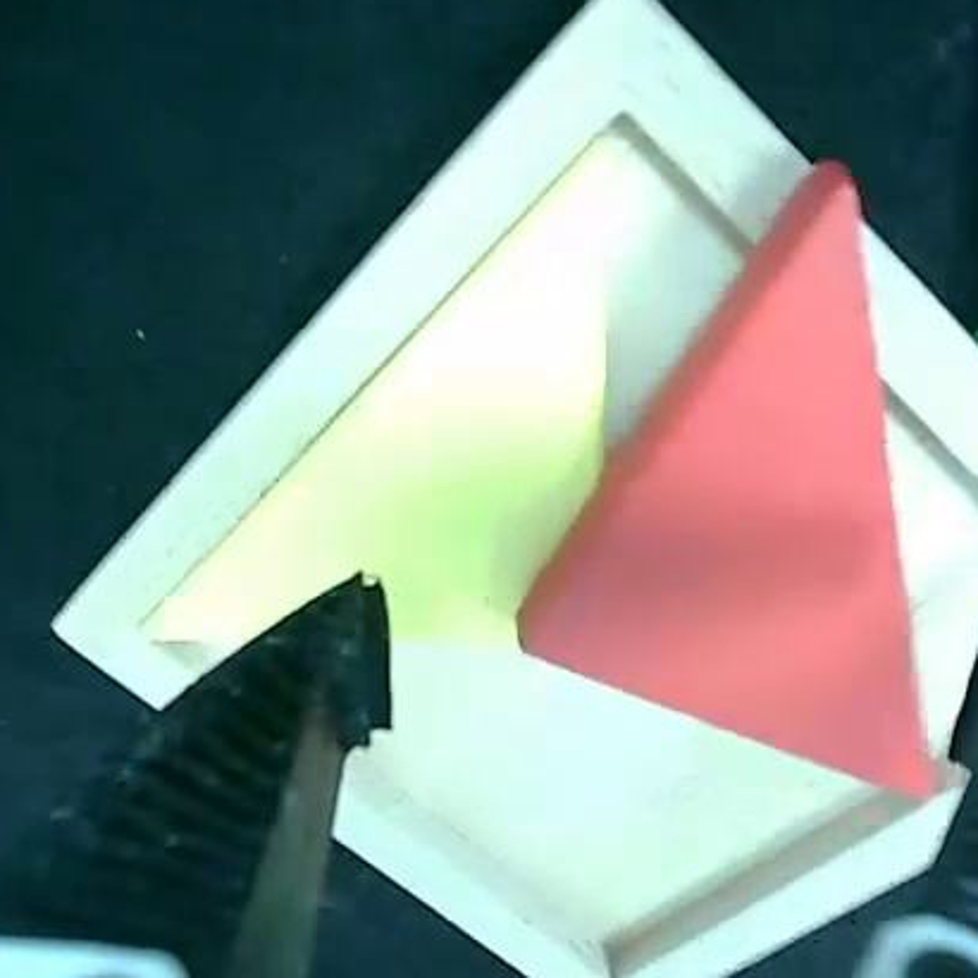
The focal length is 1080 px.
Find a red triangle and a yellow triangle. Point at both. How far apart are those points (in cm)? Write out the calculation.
Red triangle: pixel (726, 583), depth: about 14.5 cm
Yellow triangle: pixel (447, 483), depth: about 15.5 cm
Gap in the image plane: about 4.0 cm
Depth gap = 15.5 - 14.5 = 1.0 cm
Distance = sqrt(gap in the image plane^2 + depth gap^2) = sqrt(4.0^2 + 1.0^2) = 4.1 cm
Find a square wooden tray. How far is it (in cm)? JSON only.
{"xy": [621, 845], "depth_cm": 19.1}
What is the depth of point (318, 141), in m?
0.135
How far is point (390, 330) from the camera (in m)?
0.145
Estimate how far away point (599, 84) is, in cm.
12.7
